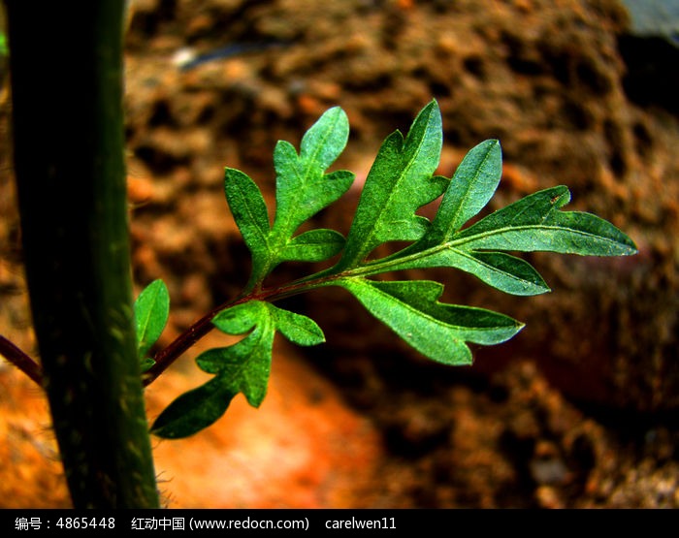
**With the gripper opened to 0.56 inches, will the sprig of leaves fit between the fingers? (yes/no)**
No

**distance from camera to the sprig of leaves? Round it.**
Around 4 inches

